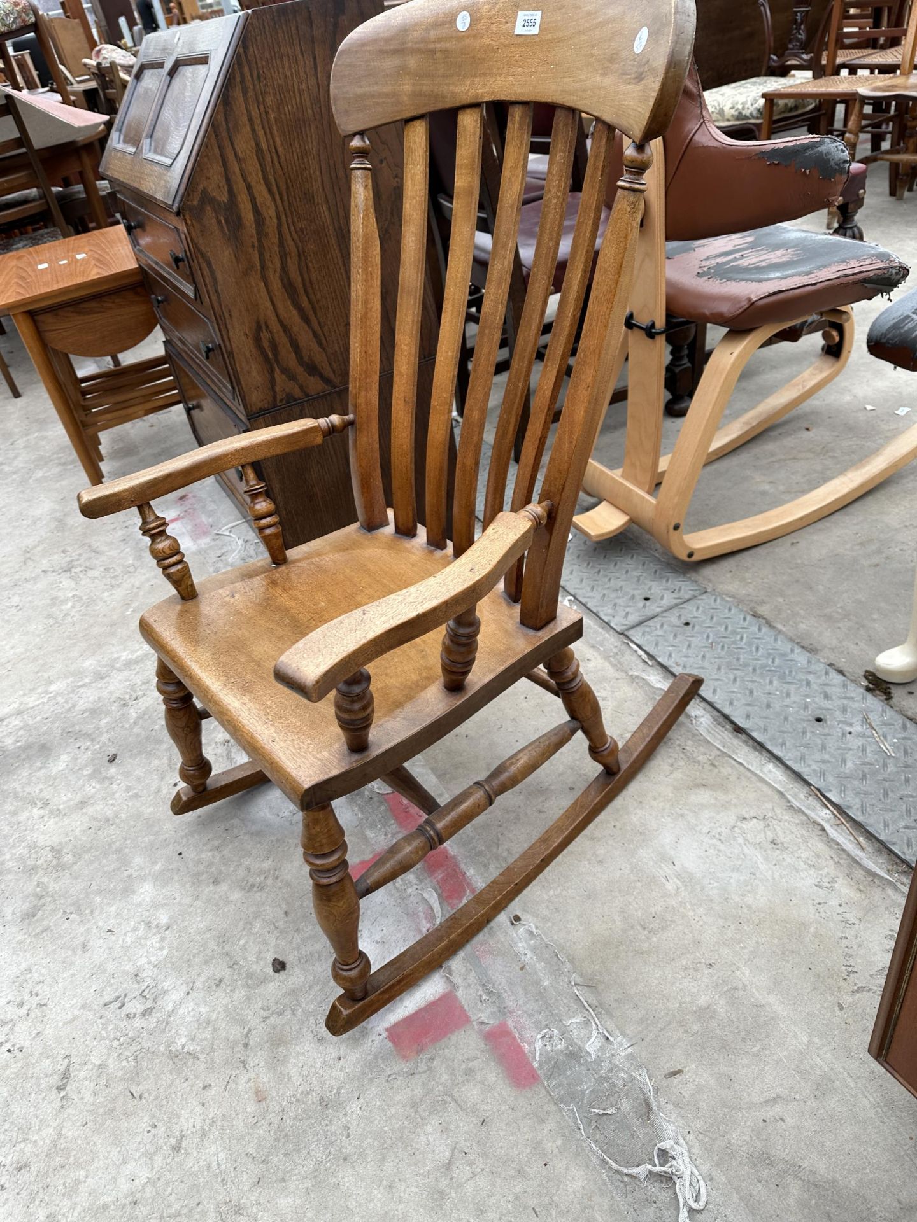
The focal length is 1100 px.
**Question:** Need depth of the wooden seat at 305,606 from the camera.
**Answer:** About 1.53 m

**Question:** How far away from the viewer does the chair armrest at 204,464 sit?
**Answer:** About 1.52 m

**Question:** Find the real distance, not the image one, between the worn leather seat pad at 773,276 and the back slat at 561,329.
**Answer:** About 0.80 m

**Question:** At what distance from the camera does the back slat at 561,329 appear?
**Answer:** About 1.32 m

